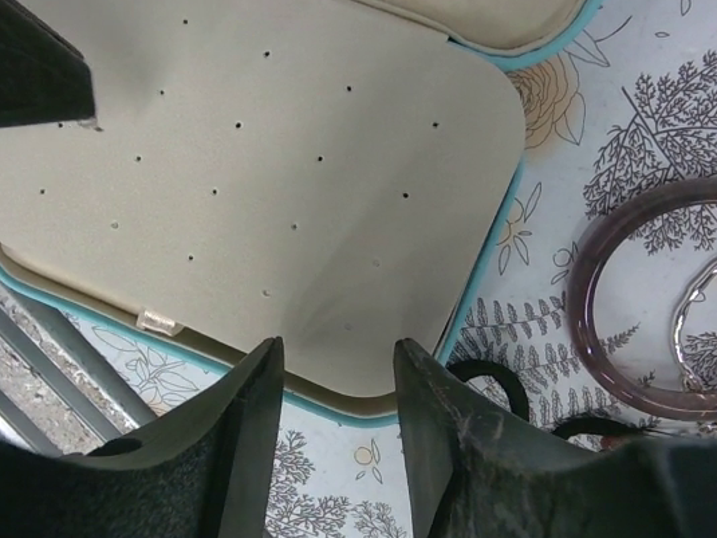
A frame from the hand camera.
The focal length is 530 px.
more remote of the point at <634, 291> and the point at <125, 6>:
the point at <634, 291>
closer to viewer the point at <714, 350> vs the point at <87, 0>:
the point at <87, 0>
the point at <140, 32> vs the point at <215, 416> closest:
the point at <215, 416>
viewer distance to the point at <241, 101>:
15 centimetres
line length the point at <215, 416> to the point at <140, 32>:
12 centimetres
